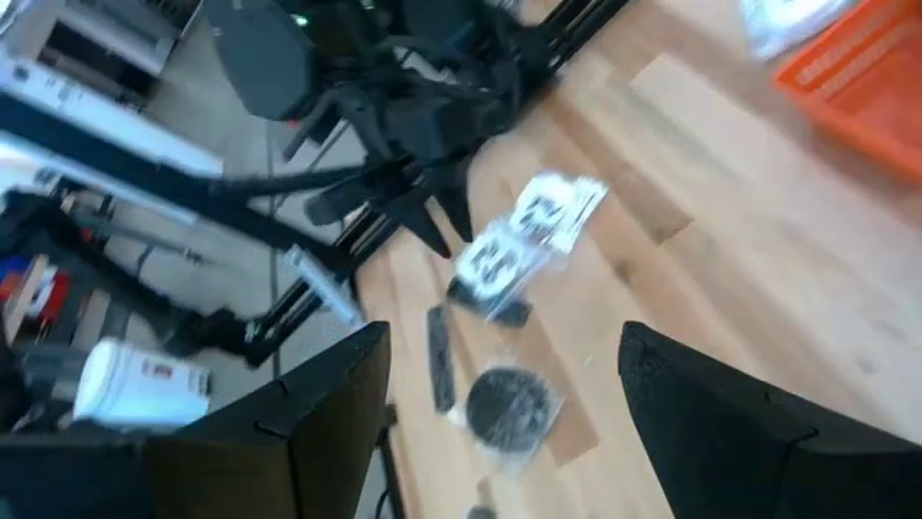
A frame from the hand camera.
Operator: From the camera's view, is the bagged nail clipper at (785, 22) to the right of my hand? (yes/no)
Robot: Yes.
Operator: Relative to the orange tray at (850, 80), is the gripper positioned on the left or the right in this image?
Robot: left
